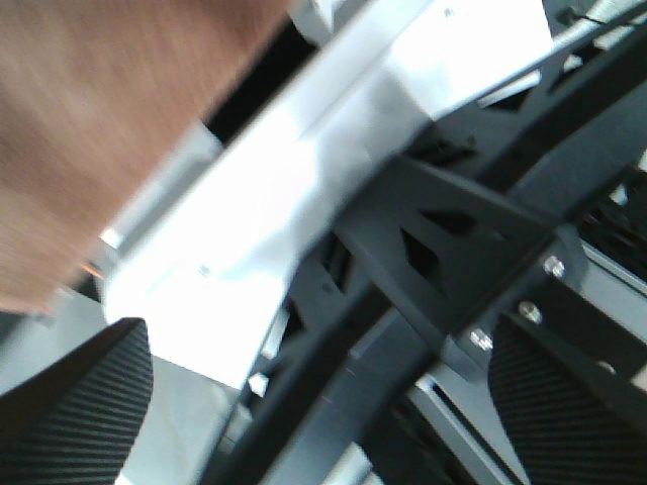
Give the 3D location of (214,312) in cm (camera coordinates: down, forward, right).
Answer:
(8.7, 46.9, -10.0)

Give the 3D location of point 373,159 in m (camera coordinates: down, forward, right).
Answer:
(-0.054, 0.441, 0.046)

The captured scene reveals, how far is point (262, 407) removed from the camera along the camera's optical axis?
13.40 inches

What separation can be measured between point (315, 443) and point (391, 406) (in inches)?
2.71

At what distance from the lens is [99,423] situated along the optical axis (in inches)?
3.69

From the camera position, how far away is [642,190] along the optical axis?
0.35 metres

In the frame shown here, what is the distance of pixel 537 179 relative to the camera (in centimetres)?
31.8

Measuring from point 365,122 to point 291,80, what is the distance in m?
0.07

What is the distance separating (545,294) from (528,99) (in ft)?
0.53

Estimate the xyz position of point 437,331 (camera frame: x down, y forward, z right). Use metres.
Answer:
(0.057, 0.256, 0.059)

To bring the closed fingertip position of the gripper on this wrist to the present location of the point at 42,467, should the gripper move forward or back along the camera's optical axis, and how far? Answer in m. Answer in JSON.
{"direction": "back", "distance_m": 0.046}

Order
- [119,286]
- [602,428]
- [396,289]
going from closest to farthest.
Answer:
1. [602,428]
2. [396,289]
3. [119,286]

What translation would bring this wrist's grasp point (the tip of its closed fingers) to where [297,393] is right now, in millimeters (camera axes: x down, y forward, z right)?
(82, 207, -16)

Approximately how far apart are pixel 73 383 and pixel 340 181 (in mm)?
363

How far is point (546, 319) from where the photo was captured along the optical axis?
24.5 centimetres

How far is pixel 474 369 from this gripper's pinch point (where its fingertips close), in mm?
179

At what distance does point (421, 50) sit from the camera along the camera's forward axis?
1.335ft

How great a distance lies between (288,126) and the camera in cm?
39.5

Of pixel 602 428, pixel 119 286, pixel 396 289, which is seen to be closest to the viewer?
pixel 602 428

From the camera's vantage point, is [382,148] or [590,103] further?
[382,148]

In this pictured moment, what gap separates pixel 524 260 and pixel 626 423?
190 mm

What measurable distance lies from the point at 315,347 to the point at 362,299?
0.148 ft

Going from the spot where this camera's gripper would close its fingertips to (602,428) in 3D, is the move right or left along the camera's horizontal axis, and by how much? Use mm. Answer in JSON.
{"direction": "right", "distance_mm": 44}

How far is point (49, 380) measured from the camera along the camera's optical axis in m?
0.09

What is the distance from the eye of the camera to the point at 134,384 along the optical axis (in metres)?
0.11

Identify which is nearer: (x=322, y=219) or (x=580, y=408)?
(x=580, y=408)

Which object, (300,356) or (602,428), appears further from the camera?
(300,356)
